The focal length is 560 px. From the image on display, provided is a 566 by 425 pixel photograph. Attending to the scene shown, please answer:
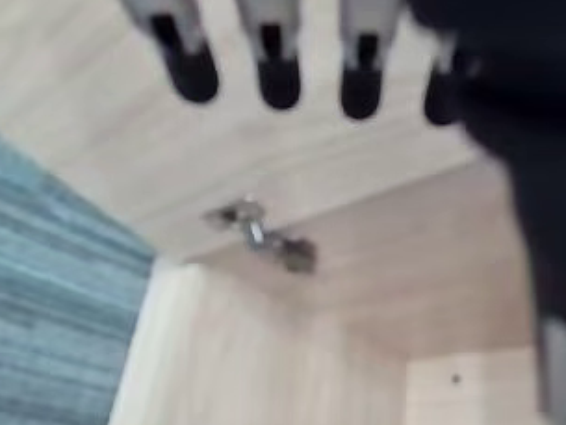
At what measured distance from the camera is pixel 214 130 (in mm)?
373

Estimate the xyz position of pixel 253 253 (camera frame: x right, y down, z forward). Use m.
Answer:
(-0.024, 0.035, 0.493)

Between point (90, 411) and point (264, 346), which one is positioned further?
point (264, 346)

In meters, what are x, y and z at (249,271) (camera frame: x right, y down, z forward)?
(-0.030, 0.054, 0.530)

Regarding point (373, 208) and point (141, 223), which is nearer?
point (373, 208)

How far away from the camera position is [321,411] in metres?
0.589

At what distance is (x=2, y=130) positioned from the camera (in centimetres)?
44.9

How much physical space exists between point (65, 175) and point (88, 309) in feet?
0.419

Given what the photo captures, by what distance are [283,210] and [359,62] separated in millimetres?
295

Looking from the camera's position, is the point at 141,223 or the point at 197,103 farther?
the point at 141,223

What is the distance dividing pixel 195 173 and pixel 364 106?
0.279 metres

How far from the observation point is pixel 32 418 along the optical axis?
47.4cm

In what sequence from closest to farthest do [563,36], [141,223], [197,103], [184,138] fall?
[563,36] → [197,103] → [184,138] → [141,223]

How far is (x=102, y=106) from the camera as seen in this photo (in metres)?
0.389

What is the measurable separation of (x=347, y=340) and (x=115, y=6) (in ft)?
1.470

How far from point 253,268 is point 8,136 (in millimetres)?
216

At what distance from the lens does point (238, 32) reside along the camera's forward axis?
0.302 metres

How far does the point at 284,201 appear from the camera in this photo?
41.2cm

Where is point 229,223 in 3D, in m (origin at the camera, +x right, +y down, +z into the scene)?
(-0.041, 0.008, 0.454)

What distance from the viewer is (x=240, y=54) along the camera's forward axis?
0.314 metres

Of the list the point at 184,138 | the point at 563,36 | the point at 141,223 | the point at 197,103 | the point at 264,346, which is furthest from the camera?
the point at 264,346

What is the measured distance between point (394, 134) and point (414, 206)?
71 mm

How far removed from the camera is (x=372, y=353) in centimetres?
67.0
